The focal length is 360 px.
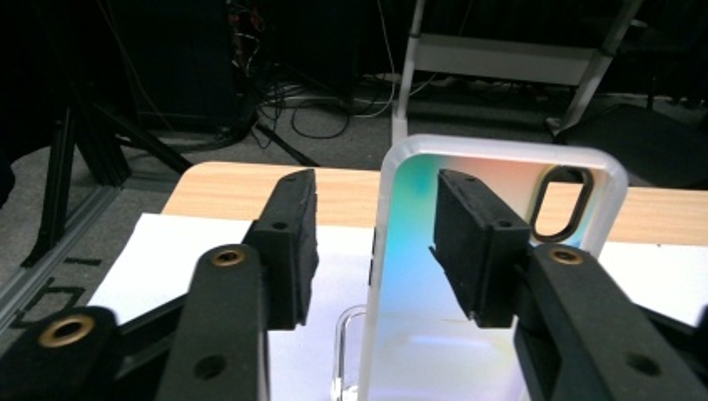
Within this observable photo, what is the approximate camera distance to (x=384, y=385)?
15.2 cm

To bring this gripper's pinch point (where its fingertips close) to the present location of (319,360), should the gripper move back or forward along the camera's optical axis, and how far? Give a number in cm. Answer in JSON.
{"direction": "forward", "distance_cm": 8.5}

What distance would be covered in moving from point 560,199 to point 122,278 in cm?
36.6

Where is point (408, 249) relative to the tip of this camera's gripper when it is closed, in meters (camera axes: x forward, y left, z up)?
(0.008, -0.009, -0.009)

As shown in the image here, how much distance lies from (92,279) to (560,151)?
1.144 meters

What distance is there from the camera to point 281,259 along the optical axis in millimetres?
77

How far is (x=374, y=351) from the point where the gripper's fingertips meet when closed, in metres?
0.061

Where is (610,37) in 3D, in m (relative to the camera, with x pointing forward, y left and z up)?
(1.296, -0.930, 0.589)

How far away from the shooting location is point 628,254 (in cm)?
27.4

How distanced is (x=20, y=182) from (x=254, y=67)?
95.9 cm

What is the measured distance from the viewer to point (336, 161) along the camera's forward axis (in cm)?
138.8

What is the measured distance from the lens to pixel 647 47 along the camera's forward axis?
4.558 ft

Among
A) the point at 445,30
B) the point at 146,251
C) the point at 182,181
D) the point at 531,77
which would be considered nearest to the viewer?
the point at 146,251

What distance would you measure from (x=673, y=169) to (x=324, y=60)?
1.214 meters

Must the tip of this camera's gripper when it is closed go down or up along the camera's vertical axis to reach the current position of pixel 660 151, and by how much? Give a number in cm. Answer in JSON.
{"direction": "up", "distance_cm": 11.3}

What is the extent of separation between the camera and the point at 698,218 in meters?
0.338

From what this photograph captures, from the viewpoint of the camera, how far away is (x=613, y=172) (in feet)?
0.344

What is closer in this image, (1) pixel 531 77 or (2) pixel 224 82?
(2) pixel 224 82

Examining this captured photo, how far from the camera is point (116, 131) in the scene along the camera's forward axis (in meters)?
1.093

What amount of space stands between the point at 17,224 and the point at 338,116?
117.2 cm

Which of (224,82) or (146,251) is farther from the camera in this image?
(224,82)

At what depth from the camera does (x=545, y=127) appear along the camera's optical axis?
5.483 feet

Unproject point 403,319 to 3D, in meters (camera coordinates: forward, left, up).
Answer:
(0.139, -0.019, -0.046)

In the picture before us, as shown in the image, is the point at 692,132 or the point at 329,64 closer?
the point at 692,132

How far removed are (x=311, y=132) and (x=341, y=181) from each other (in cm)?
122.3

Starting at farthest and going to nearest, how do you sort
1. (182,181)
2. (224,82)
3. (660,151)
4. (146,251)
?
(224,82)
(660,151)
(182,181)
(146,251)

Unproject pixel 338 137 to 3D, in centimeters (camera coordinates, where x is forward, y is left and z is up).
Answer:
(150.7, 6.1, 26.0)
